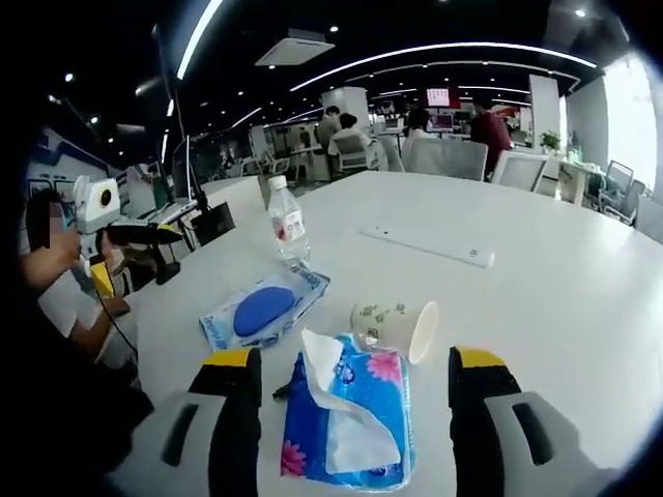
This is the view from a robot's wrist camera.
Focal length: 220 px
Measured from the camera, the white strip seen at <427, 244> is 43.4 cm away.
In this image, the depth of the tipped paper cup seen at <394, 327> is roughly 20.8 cm.
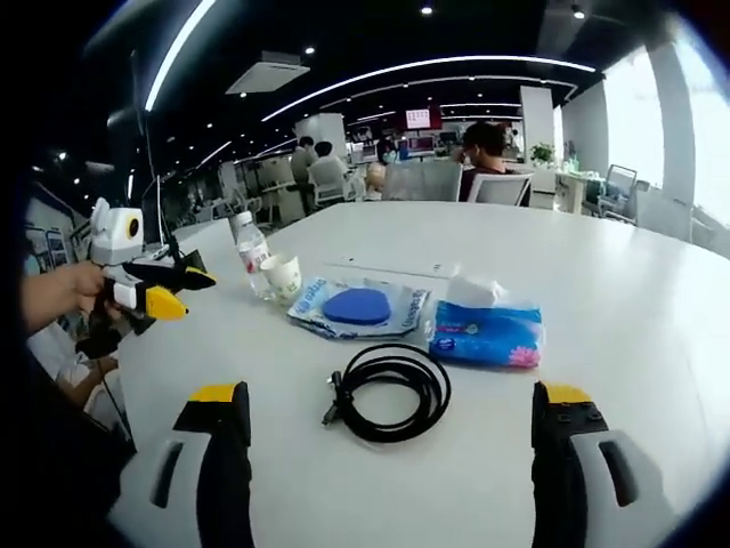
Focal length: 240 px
Measured from the camera, the spot at <335, 160> is 280.4 cm away.
In this image, the depth of the spot at <519, 191> is roughly 115.1 cm.
